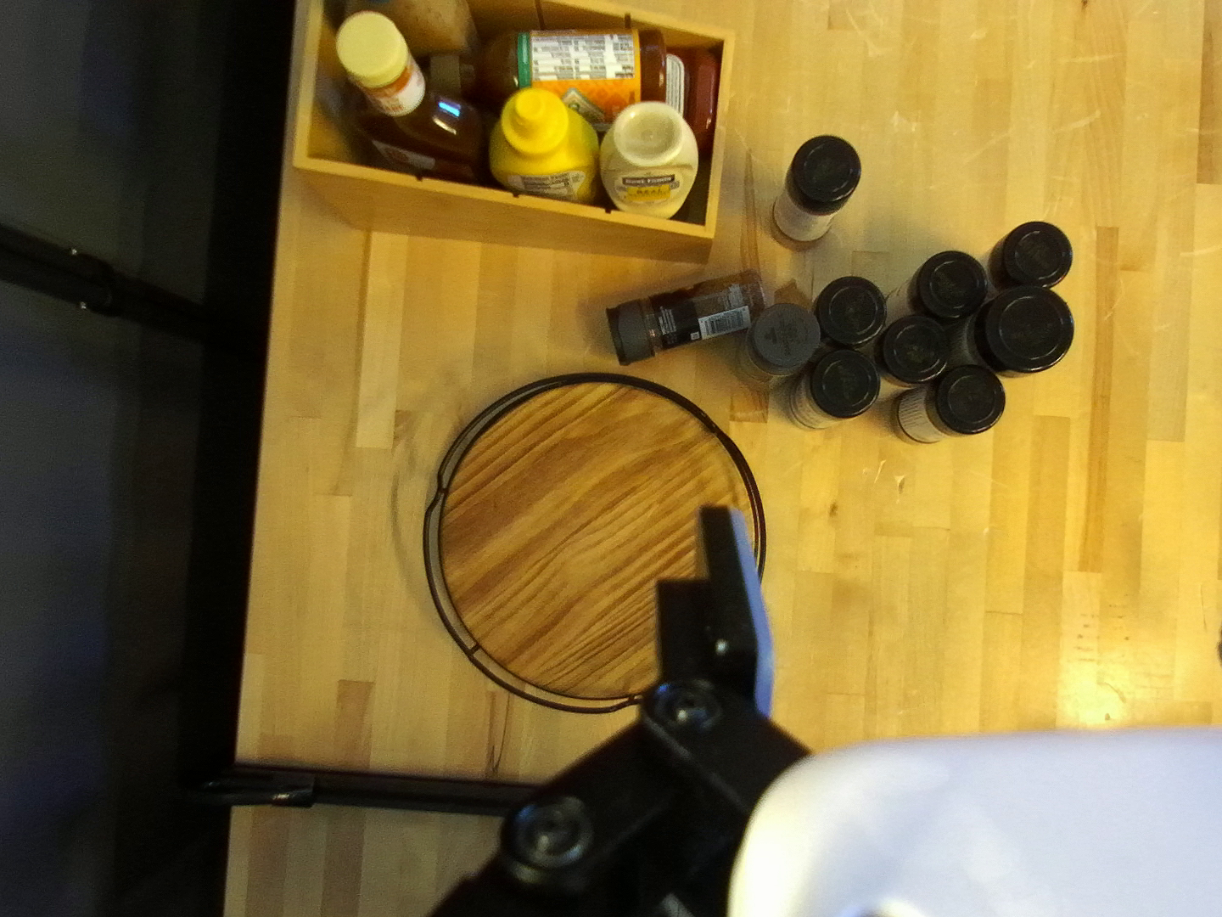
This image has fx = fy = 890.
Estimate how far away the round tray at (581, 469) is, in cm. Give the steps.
Physical size ~ 24.5 cm
Edge pixels: (465, 651), (700, 410)
Size in pixels = sqrt((700 - 465)**2 + (651 - 410)**2) = 337 px
Distance from the camera = focal length * physical size / size in pixels = 890 * 24.5 / 337 = 64.7 cm
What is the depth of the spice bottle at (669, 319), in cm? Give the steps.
Physical size ~ 11.1 cm
Edge pixels: (612, 337), (762, 292)
Size in pixels = sqrt((762 - 612)**2 + (337 - 292)**2) = 157 px
Distance from the camera = focal length * physical size / size in pixels = 890 * 11.1 / 157 = 62.9 cm
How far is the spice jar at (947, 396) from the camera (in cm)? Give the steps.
Physical size ~ 3.9 cm
Edge pixels: (943, 375), (955, 435)
Size in pixels = sqrt((955 - 943)**2 + (435 - 375)**2) = 61 px
Distance from the camera = focal length * physical size / size in pixels = 890 * 3.9 / 61 = 56.9 cm
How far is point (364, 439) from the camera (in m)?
0.677
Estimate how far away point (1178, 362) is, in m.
0.665
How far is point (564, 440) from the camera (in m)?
0.648
